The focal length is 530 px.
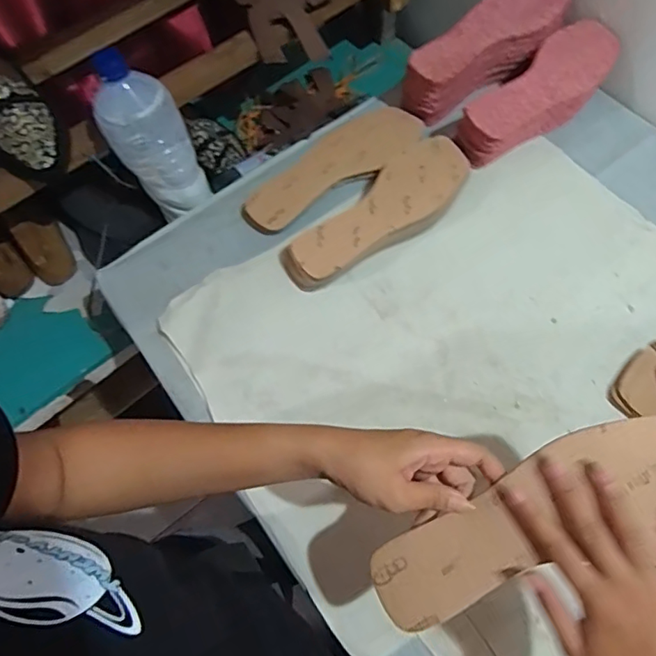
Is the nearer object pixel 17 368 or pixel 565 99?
pixel 565 99

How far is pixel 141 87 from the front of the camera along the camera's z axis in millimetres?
578

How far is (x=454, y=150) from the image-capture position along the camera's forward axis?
0.627 metres

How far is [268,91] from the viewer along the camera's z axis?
933 millimetres

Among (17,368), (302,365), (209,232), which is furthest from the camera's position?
(17,368)

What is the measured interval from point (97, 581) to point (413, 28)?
1.022m

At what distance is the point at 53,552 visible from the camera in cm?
21.2

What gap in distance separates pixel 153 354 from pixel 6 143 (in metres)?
0.287

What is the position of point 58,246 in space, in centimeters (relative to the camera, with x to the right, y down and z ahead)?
(-38.8, -12.0, 79.4)

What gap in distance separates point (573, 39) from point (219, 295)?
544 mm

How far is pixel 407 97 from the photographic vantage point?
0.675 meters

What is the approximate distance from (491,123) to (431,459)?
410 mm

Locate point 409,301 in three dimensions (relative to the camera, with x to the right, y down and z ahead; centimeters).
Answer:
(9.3, -3.1, 59.2)

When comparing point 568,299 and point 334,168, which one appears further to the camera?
point 334,168

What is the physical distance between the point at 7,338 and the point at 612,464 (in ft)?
2.541

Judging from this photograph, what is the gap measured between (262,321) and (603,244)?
409 mm

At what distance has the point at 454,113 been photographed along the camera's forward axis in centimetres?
69.4

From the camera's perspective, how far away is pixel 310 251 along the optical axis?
57.9 centimetres

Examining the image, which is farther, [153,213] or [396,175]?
[153,213]

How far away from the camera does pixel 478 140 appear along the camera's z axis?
23.71 inches

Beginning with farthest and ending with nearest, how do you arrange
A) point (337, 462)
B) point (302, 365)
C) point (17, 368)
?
point (17, 368) → point (302, 365) → point (337, 462)

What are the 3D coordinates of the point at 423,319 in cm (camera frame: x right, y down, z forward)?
(10.8, -0.9, 58.2)

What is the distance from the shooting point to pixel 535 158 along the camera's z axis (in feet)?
2.167
